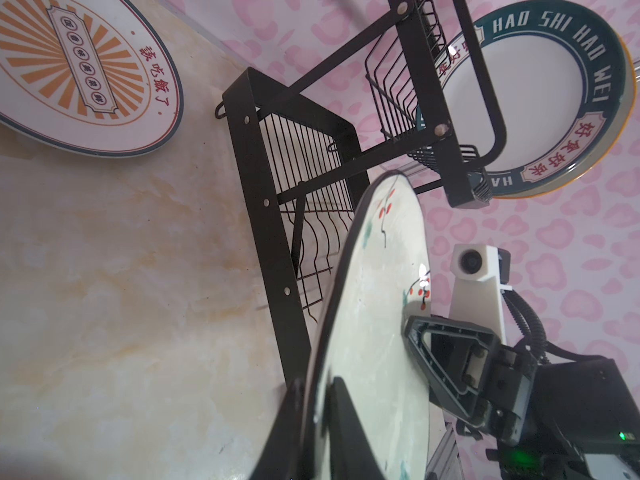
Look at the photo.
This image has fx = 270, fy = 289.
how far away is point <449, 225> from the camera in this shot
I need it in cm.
84.4 centimeters
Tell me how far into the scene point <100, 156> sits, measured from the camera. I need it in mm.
217 millimeters
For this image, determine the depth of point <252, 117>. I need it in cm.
30.7 centimeters
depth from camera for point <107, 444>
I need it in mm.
192 millimeters
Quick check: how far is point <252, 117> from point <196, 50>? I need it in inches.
5.4 inches
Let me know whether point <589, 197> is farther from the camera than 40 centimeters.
yes
